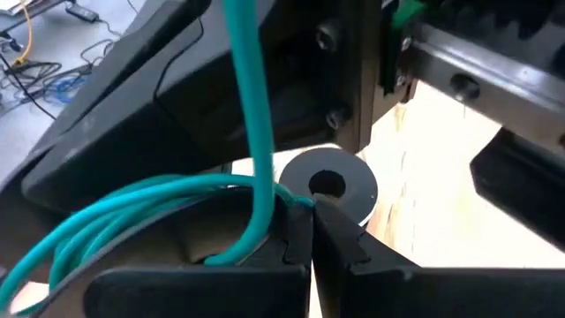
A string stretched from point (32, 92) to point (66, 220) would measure 208.4 cm.
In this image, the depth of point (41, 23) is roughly 205.9 cm.
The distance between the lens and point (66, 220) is 6.4 cm.
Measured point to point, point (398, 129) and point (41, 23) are 277.5 cm apart.
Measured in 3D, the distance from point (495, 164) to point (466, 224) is 16.5 cm.
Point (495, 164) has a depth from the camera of 6.9 cm.
